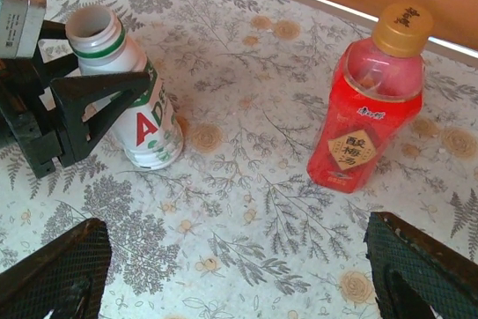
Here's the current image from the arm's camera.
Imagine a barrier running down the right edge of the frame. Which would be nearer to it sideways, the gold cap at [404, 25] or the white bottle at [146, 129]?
The gold cap

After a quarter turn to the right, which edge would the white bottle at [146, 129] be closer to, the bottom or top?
Top

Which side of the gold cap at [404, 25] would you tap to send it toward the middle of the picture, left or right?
Right

